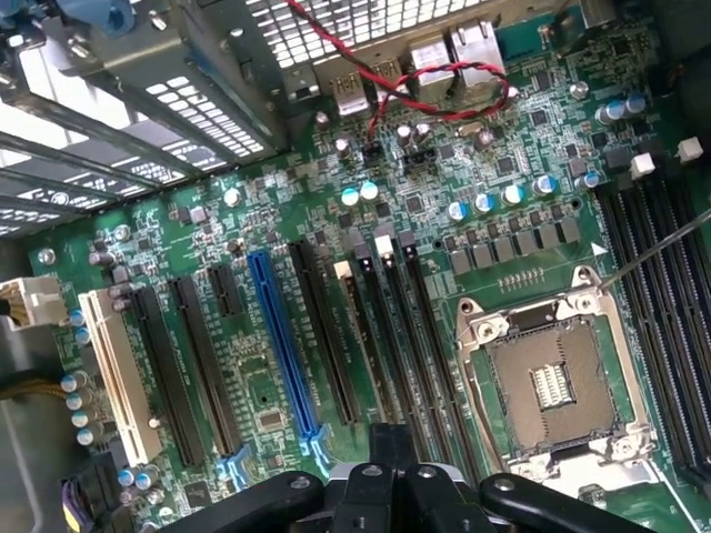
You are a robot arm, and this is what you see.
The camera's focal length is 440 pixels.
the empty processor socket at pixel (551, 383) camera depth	20.7 centimeters
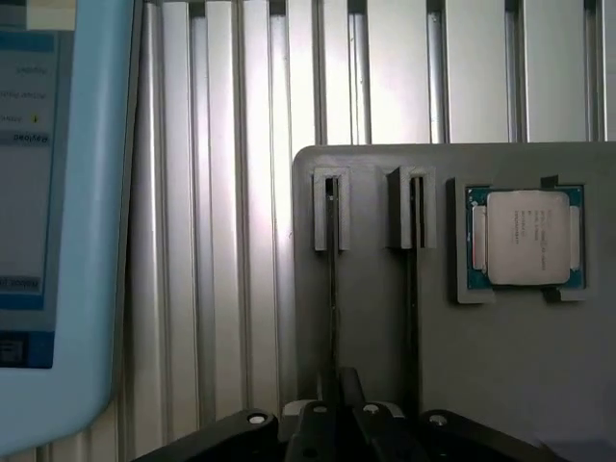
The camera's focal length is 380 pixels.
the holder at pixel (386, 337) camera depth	18.1 centimeters
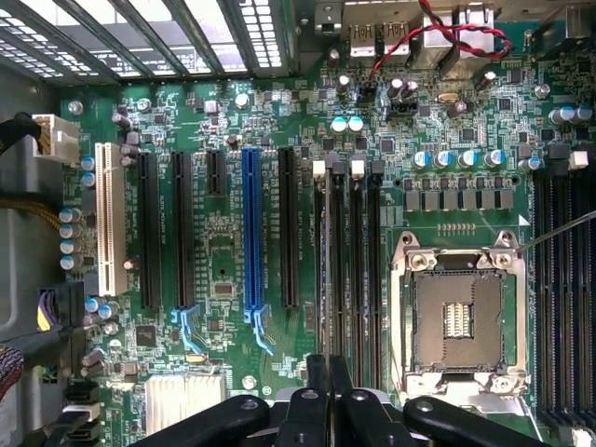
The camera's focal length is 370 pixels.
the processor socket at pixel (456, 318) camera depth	21.0 centimeters
